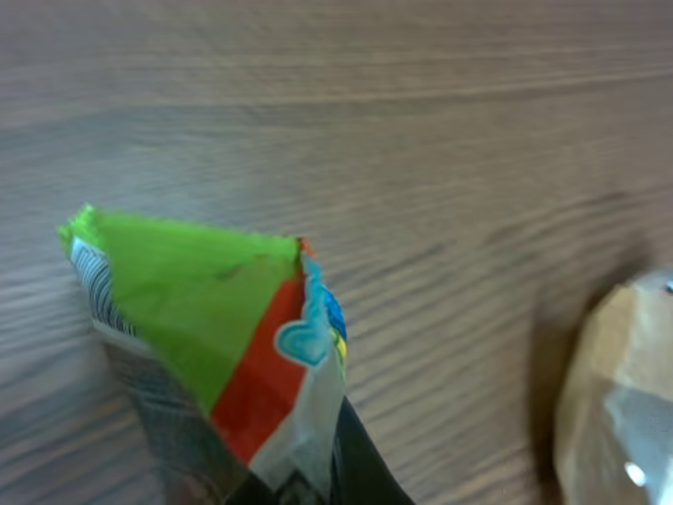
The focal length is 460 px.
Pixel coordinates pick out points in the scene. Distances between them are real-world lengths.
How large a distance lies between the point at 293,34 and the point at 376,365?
0.631 ft

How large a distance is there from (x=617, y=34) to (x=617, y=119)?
87 mm

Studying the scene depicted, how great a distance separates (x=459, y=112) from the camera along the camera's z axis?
300mm

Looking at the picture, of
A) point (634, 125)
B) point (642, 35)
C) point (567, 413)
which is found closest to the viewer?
point (567, 413)

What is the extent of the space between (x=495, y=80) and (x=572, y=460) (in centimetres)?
24.2

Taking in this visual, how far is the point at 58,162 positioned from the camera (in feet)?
0.65

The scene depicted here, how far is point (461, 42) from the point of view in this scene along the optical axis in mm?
316

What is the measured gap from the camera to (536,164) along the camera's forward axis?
1.048 feet

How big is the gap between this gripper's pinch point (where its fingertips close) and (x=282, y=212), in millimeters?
153

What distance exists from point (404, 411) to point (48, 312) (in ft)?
0.57

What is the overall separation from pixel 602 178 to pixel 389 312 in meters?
0.21

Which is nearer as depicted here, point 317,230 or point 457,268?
point 317,230

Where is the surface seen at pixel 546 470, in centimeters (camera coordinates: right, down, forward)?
(12.2, 12.7, 26.9)

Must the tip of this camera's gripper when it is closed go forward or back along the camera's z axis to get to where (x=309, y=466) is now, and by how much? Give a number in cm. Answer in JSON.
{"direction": "back", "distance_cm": 2.9}

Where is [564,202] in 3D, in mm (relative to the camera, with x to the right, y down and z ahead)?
(159, -35, 323)

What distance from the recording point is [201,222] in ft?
0.72

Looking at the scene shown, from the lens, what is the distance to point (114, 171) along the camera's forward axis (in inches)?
8.10

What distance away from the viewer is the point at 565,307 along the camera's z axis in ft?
0.99

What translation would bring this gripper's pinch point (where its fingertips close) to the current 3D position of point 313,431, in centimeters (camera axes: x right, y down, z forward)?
(0.0, -0.5, -2.1)

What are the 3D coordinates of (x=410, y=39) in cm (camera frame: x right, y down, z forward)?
(4.8, -13.9, 29.7)

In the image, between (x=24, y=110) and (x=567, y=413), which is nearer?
(x=24, y=110)

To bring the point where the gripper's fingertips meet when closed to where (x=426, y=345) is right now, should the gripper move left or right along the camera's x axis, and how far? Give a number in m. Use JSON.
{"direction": "right", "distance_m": 0.054}

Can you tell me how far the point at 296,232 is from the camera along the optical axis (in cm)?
23.6

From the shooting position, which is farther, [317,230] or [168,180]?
[317,230]

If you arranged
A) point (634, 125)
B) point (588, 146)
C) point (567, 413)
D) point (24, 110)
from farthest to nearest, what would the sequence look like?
point (634, 125)
point (588, 146)
point (567, 413)
point (24, 110)

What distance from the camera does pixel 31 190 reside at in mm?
190

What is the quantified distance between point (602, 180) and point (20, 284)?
373 mm
